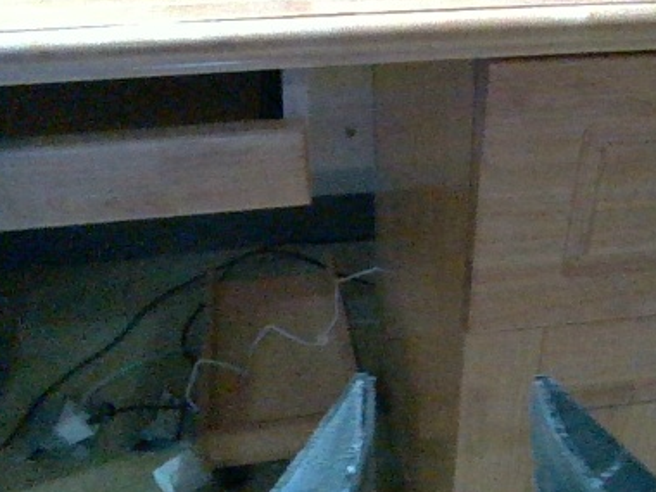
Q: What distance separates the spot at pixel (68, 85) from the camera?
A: 37.5 centimetres
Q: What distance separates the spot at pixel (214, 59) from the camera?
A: 36.0 centimetres
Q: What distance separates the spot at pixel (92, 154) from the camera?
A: 36.8 centimetres
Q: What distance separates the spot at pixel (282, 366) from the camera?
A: 104.3 centimetres
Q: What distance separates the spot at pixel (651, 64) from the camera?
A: 38.0 centimetres
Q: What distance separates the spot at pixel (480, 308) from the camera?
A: 47.1 centimetres
